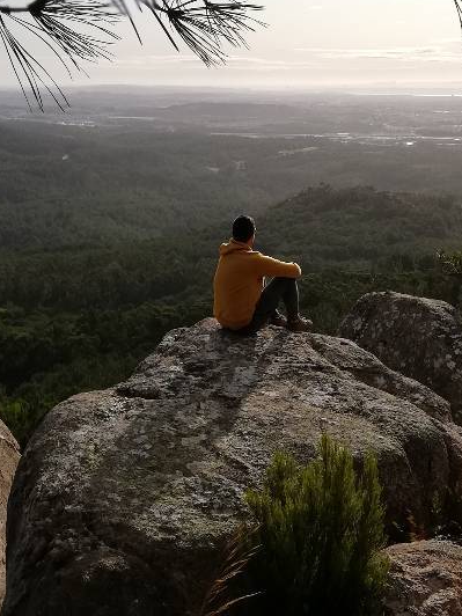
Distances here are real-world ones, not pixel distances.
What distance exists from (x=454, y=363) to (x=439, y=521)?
2708mm

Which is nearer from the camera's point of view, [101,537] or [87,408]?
[101,537]

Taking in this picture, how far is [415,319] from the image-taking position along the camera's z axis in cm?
754

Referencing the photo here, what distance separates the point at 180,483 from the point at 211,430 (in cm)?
52

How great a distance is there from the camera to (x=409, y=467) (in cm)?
465

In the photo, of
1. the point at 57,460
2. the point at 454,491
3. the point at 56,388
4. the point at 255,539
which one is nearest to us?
the point at 255,539

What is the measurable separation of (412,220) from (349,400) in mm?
67543

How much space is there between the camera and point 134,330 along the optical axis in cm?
3333

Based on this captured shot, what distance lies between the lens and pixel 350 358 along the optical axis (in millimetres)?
5788

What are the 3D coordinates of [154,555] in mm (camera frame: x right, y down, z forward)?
(-329, 1098, 3662)

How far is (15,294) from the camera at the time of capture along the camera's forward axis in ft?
173

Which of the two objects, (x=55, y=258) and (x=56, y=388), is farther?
(x=55, y=258)

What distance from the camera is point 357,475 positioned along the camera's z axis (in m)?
4.36

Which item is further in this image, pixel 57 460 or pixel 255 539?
pixel 57 460

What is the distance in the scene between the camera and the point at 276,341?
5719 mm

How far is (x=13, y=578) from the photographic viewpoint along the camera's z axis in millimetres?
3908

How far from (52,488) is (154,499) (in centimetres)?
53

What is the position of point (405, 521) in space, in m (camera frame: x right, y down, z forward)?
(1.07, 1.26, 4.62)

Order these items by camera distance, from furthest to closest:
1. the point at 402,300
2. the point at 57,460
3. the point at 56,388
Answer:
the point at 56,388
the point at 402,300
the point at 57,460

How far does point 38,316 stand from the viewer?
4503 cm

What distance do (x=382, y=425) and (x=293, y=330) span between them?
1.43 m

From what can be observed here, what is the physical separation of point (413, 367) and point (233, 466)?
11.9ft

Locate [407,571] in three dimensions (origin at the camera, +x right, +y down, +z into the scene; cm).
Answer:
(87, 125, 377)
